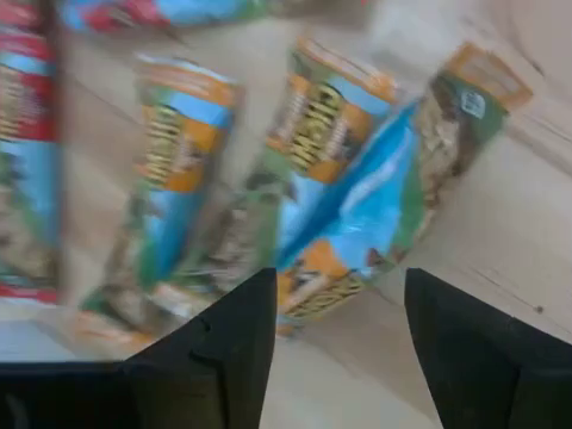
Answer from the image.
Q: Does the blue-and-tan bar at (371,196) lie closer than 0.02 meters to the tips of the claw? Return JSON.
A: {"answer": false}
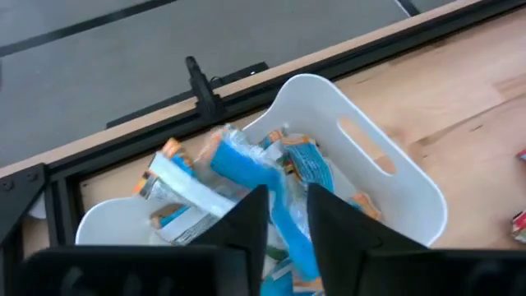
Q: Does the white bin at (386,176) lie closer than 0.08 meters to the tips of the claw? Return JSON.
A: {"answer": false}
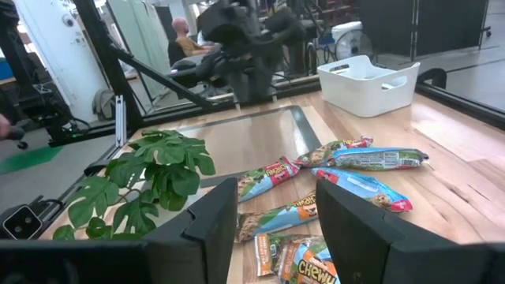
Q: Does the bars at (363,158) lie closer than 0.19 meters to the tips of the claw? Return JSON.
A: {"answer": false}
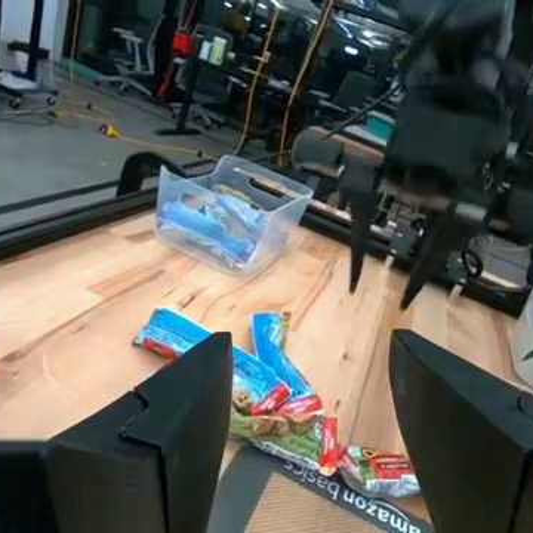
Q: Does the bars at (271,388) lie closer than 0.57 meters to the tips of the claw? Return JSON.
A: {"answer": true}
